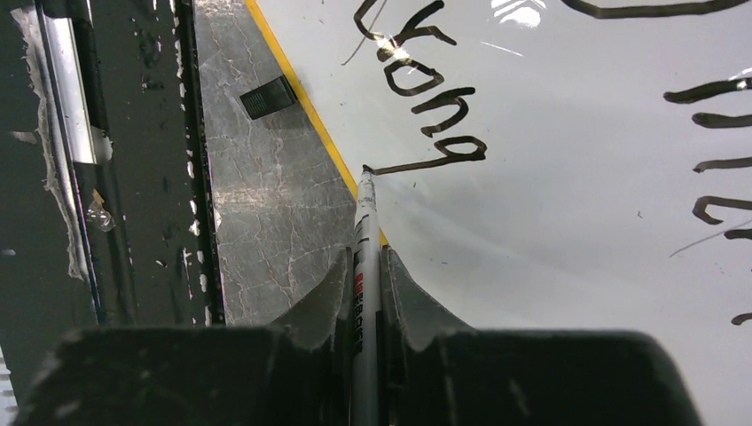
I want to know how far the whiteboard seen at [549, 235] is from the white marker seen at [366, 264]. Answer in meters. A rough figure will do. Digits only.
0.08
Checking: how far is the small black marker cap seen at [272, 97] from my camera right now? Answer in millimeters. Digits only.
177
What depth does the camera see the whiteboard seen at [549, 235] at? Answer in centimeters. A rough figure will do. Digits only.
16
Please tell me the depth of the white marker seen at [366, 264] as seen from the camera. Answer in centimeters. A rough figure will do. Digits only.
12
